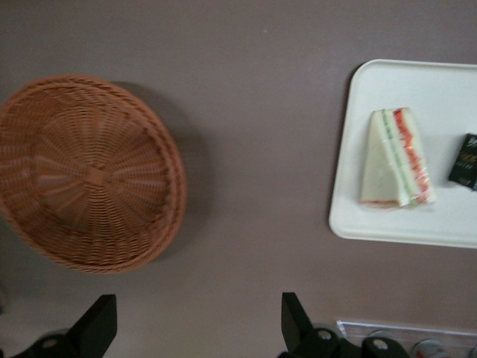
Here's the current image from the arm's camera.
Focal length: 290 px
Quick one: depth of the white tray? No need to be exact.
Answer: ~40 cm.
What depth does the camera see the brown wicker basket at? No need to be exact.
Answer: ~46 cm.
